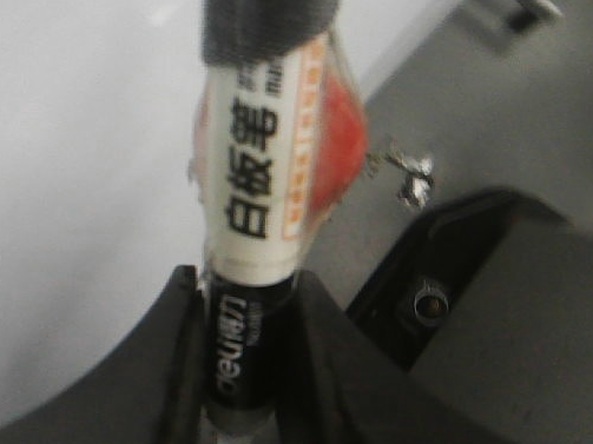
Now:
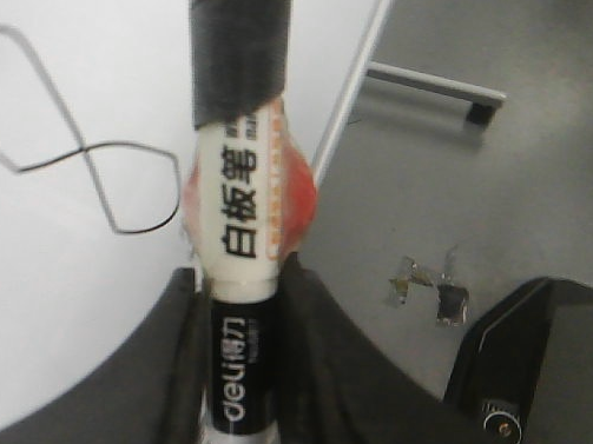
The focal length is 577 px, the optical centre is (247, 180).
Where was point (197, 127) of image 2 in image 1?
moved
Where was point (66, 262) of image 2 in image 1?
[133, 58]
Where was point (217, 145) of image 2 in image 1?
moved
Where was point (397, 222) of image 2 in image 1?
[392, 95]
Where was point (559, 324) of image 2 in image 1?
[518, 238]
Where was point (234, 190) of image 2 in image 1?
moved
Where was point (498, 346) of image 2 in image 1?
[448, 239]
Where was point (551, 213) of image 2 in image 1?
[539, 131]
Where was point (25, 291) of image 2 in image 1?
[81, 80]
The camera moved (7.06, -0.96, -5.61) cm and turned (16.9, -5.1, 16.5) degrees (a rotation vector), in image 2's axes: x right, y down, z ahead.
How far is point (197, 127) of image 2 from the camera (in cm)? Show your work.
In image 1: it moved, so can't triangulate
Estimated depth ≈ 11.1 cm
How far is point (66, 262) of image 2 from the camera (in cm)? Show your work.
In image 1: (133, 58)
Lens distortion: small
Without the rotation = (133, 58) rotated by (-16.9, 5.1, -16.5) degrees = (181, 258)
Shift in x = 181 − 66 = 115 px
Pixels from centre = 181 − 247 = -66 px
Depth = (focal length × move right − pixels from centre × move ahead) ÷ shift = (577 × 7.06 − (-66) × (-5.61)) ÷ 115 = (4073.62 − 370.26) ÷ 115 = 3703.36 ÷ 115 = 32.2 cm
